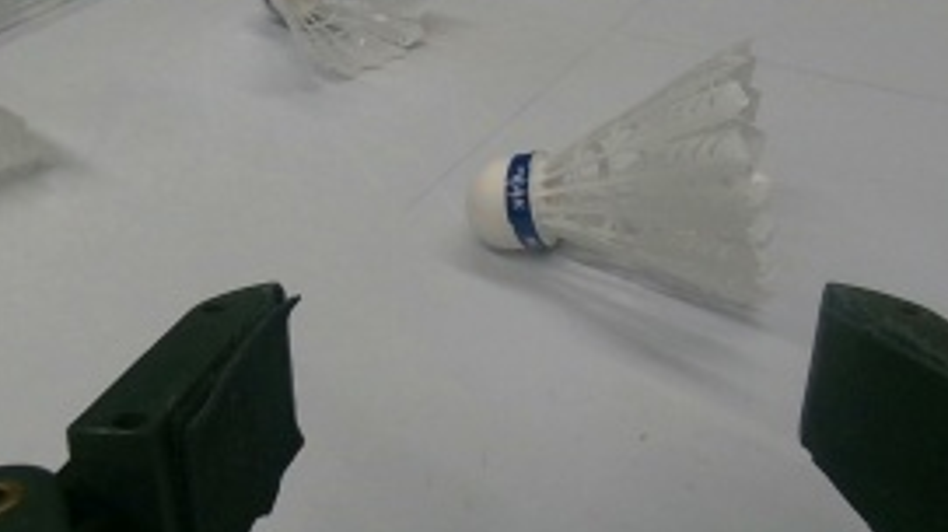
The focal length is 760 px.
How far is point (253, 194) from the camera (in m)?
0.245
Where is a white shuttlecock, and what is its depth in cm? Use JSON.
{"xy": [641, 197], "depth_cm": 17.4}
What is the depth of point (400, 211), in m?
0.233
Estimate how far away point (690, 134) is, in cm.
16.4
